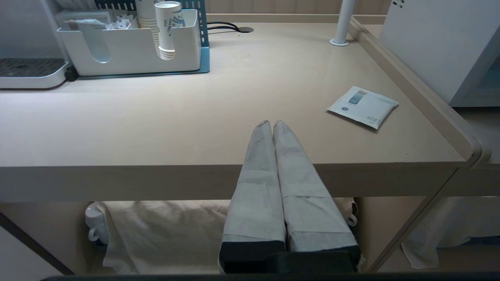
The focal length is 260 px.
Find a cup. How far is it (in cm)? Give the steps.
Location: (169, 16)
Edges: (158, 27), (185, 23)
Span in pixels = sqrt((185 - 158)^2 + (27 - 23)^2) = 27 px
True span: about 5.6 cm
Depth = focal length * true span / span in pixels = 260 * 5.6 / 27 = 53.9 cm
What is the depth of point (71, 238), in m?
0.658
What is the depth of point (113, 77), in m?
0.579
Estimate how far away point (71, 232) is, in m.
0.657
